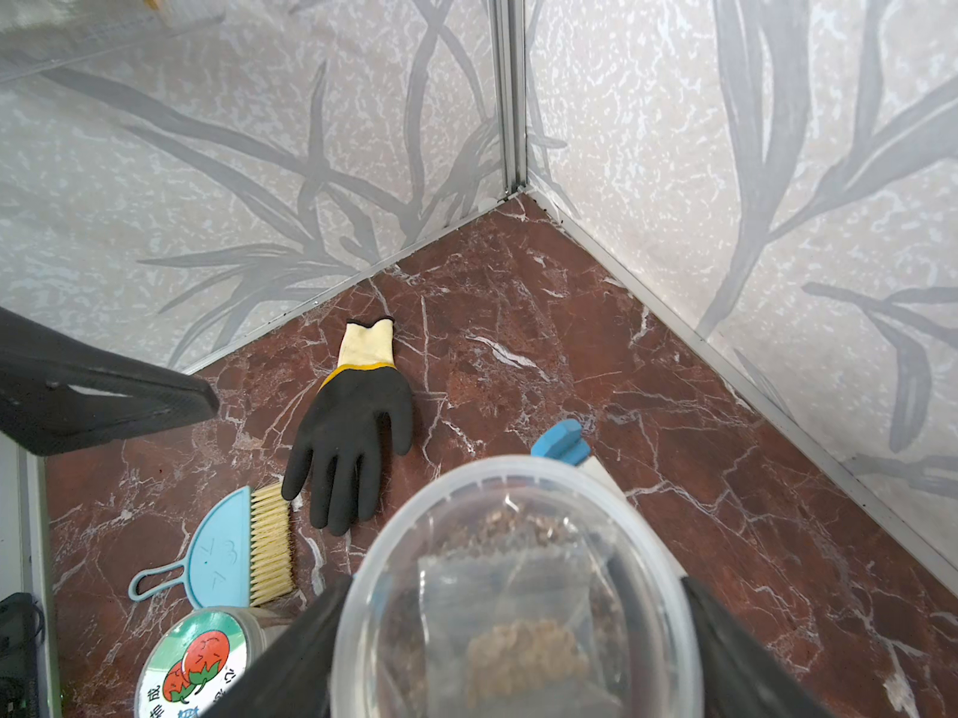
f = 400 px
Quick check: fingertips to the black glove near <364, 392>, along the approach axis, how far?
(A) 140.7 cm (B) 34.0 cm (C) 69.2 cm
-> B
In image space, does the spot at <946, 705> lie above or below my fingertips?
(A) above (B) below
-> B
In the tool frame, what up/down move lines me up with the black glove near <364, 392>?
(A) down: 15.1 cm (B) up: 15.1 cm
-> A
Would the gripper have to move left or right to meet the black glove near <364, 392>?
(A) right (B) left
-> B
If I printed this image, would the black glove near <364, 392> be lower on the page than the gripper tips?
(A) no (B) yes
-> A
